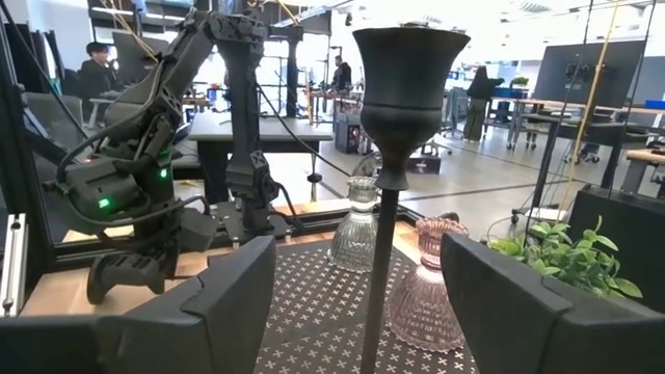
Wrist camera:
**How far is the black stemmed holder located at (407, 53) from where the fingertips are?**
2.3 in

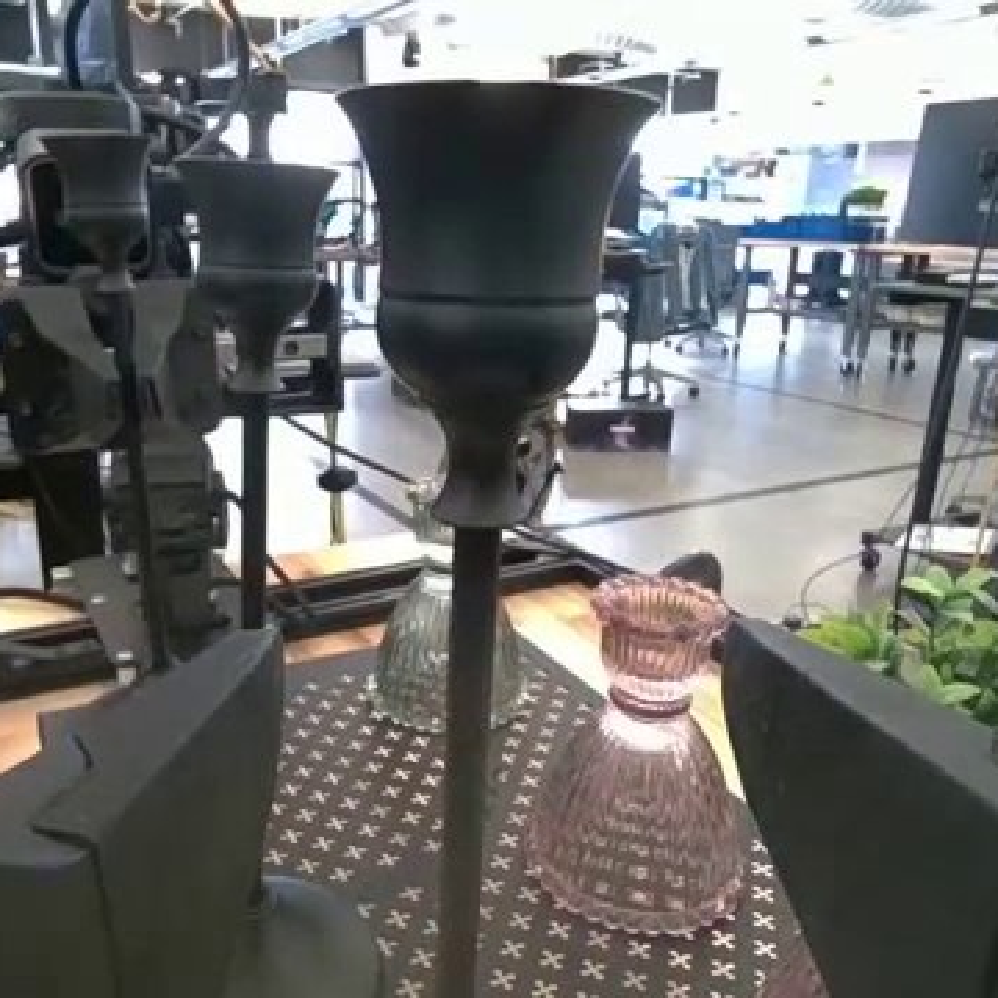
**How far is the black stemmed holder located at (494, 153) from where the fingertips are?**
2.3 in

